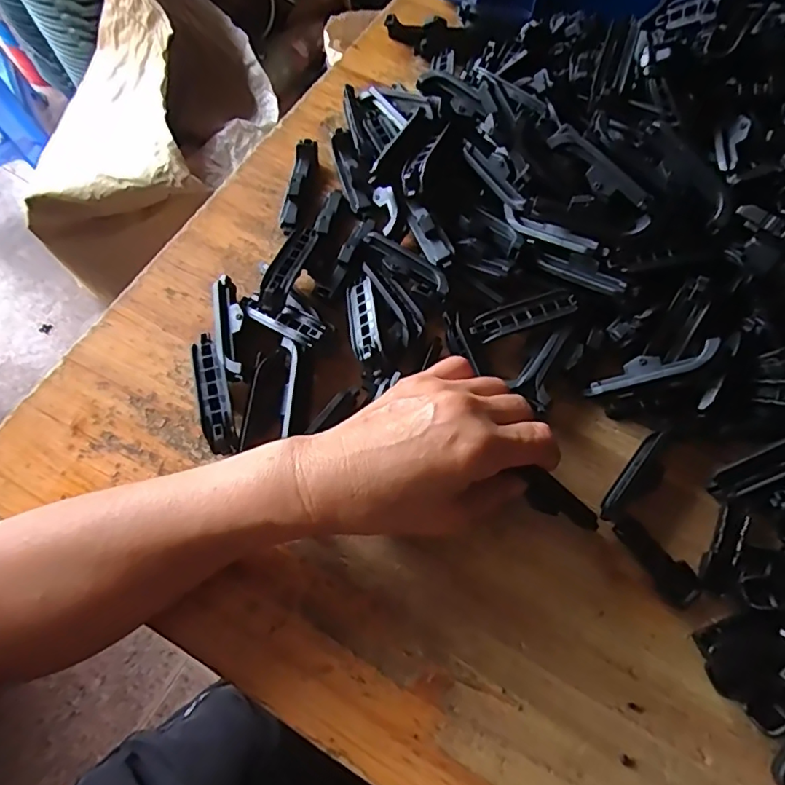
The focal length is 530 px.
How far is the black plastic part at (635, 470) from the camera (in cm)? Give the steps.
Endpoints: (668, 431), (605, 521)
Real size ≈ 6.2 cm
Apparent size = √((668 - 605)² + (521 - 431)²) = 110 px
Depth = focal length × real size / apparent size = 530 × 6.2 / 110 = 29.9 cm
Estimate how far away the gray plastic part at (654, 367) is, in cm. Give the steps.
Endpoints: (590, 385), (717, 349)
Real size ≈ 7.6 cm
Apparent size = √((717 - 590)² + (385 - 349)²) = 132 px
Depth = focal length × real size / apparent size = 530 × 7.6 / 132 = 30.5 cm
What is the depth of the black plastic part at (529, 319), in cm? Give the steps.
Endpoints: (469, 333), (575, 297)
Real size ≈ 6.9 cm
Apparent size = √((575 - 469)² + (333 - 297)²) = 112 px
Depth = focal length × real size / apparent size = 530 × 6.9 / 112 = 32.7 cm
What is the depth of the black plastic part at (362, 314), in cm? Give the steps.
Endpoints: (356, 282), (368, 360)
Real size ≈ 4.8 cm
Apparent size = √((368 - 356)² + (360 - 282)²) = 79 px
Depth = focal length × real size / apparent size = 530 × 4.8 / 79 = 32.2 cm
